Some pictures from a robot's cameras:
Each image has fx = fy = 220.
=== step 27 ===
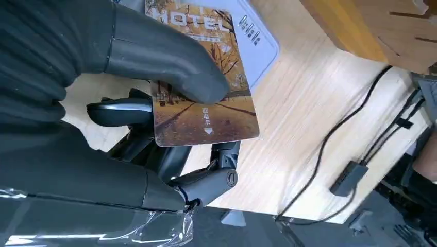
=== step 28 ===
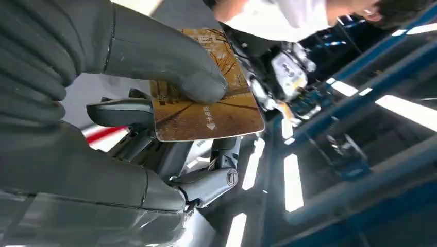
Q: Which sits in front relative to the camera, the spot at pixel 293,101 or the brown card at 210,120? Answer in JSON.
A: {"value": "brown card at 210,120"}
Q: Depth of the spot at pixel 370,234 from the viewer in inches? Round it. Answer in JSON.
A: {"value_in": 80}
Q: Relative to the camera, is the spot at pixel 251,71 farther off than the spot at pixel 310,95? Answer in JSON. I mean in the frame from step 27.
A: {"value": false}
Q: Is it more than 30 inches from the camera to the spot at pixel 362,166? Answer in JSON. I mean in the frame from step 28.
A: {"value": true}
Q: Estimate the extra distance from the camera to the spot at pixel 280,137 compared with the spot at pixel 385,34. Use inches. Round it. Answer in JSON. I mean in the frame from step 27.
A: {"value_in": 4}
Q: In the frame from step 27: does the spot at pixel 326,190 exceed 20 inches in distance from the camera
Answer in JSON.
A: {"value": false}
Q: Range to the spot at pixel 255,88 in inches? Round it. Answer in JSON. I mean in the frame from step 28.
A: {"value_in": 85}
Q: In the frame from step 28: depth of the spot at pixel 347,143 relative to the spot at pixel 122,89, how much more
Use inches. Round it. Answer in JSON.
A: {"value_in": 36}
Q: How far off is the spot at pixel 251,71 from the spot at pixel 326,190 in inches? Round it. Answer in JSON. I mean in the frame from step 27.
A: {"value_in": 12}
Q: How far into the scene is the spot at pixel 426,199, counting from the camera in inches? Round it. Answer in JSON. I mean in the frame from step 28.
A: {"value_in": 71}
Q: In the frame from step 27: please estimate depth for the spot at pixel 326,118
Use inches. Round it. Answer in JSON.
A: {"value_in": 12}
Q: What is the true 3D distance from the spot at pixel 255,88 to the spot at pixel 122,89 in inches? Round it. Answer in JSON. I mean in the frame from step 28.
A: {"value_in": 52}
